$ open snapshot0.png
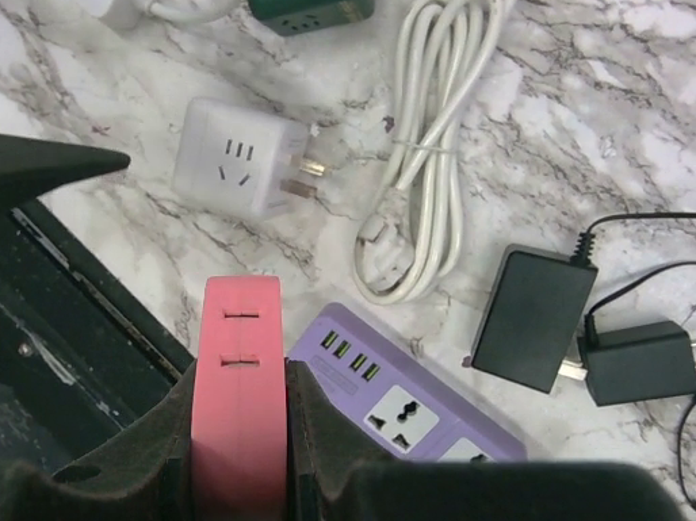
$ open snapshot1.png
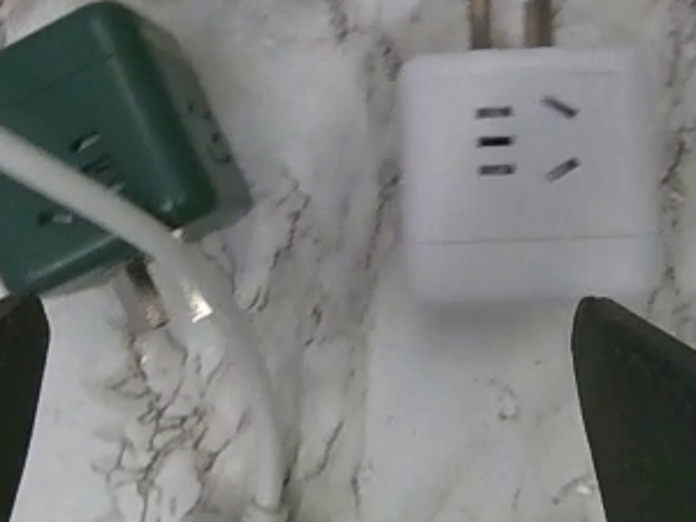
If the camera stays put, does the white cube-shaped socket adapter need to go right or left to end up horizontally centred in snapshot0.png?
right

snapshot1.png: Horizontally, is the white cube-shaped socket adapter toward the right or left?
right

